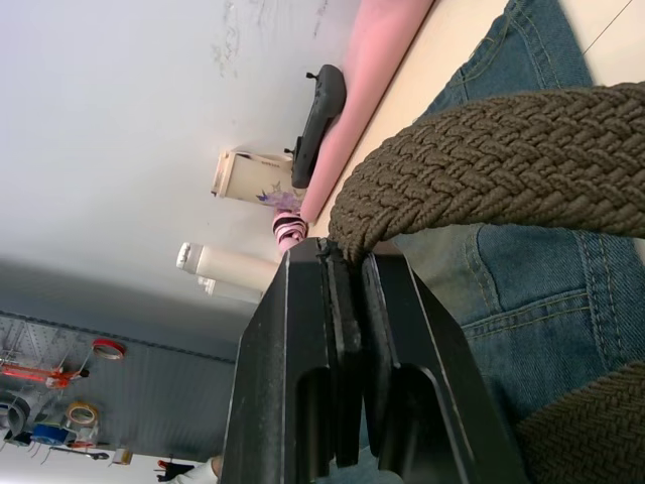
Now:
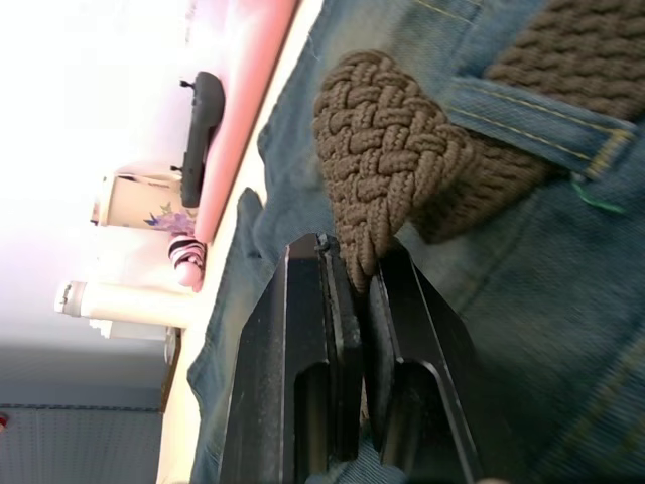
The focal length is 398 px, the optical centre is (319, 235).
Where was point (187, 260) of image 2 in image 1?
[291, 236]
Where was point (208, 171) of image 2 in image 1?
[320, 158]
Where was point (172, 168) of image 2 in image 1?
[286, 151]
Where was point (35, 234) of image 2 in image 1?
[163, 197]
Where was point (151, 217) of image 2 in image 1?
[262, 193]
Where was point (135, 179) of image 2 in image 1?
[251, 158]
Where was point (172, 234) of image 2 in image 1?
[278, 210]
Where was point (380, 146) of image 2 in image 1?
moved
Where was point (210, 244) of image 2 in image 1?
[312, 223]
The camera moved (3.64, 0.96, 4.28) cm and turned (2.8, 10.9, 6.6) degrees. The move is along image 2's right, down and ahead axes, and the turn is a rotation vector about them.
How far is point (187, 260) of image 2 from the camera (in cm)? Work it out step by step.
Same point in image 1: (291, 236)
Lens distortion: small
Without the rotation = (291, 236) rotated by (-2.8, -10.9, -6.6) degrees = (214, 264)
Parallax in x = 214 − 187 = 27 px
Pixels from centre = 214 − 319 = -105 px
Depth = (focal length × move right − pixels from centre × move ahead) / parallax = (398 × 3.64 − (-105) × 4.28) / 27 = (1448.72 − (-449.4)) / 27 = 1898.12 / 27 = 70.3 cm
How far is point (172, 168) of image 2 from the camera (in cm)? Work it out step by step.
Same point in image 1: (286, 151)
Lens distortion: small
Without the rotation = (286, 151) rotated by (-2.8, -10.9, -6.6) degrees = (200, 177)
Parallax in x = 200 − 172 = 28 px
Pixels from centre = 200 − 319 = -119 px
Depth = (focal length × move right − pixels from centre × move ahead) / parallax = (398 × 3.64 − (-119) × 4.28) / 28 = (1448.72 − (-509.32)) / 28 = 1958.04 / 28 = 69.9 cm
